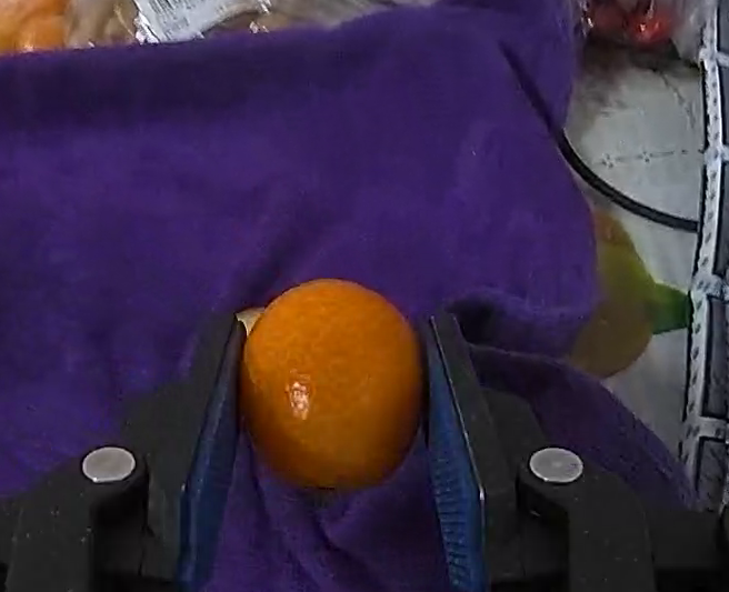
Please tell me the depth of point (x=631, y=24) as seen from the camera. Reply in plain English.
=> From the viewpoint of this photo, point (x=631, y=24) is 24.7 cm away.
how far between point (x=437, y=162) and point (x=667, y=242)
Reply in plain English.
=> The 3D distance between point (x=437, y=162) and point (x=667, y=242) comes to 8.0 cm.
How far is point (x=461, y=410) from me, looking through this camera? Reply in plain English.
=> Point (x=461, y=410) is at a depth of 9.4 cm.
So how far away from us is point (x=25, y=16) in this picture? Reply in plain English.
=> In camera coordinates, point (x=25, y=16) has a depth of 27.0 cm.
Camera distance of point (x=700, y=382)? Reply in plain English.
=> The distance from the camera to point (x=700, y=382) is 15.5 cm.
